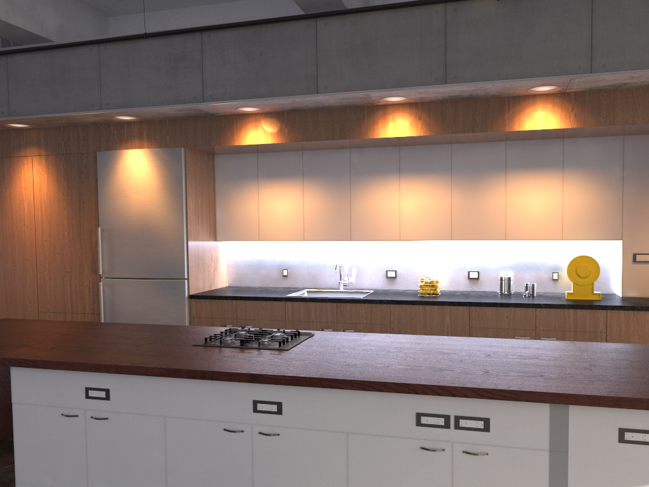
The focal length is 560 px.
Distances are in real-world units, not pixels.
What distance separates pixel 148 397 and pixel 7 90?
3746 mm

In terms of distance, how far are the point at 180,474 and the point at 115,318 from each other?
289cm

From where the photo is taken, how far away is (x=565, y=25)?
12.9 feet

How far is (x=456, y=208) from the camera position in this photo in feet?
17.1

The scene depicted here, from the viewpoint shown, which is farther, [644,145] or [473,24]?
[644,145]

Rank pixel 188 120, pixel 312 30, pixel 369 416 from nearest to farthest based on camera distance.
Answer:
pixel 369 416 < pixel 312 30 < pixel 188 120

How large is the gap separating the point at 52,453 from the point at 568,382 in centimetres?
289

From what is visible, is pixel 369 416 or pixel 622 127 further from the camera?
pixel 622 127

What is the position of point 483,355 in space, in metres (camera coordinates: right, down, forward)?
(0.75, 0.55, 3.12)

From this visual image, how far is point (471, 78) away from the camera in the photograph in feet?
13.5

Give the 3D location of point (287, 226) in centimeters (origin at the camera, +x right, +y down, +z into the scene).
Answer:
(-61, -30, 565)

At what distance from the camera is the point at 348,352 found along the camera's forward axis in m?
3.21

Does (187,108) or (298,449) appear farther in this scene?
(187,108)

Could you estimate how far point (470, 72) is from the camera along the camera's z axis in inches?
162

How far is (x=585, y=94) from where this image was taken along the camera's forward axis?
4.37 metres

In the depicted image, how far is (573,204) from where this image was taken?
4945mm

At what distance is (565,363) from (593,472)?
0.59 meters

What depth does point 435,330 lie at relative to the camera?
15.7 feet

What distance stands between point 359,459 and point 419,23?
10.2ft

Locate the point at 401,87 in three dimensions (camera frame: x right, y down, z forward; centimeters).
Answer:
(40, -127, 425)

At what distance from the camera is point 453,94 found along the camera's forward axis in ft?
14.5

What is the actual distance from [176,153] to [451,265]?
284 centimetres

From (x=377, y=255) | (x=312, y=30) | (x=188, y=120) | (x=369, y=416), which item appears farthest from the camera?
(x=377, y=255)
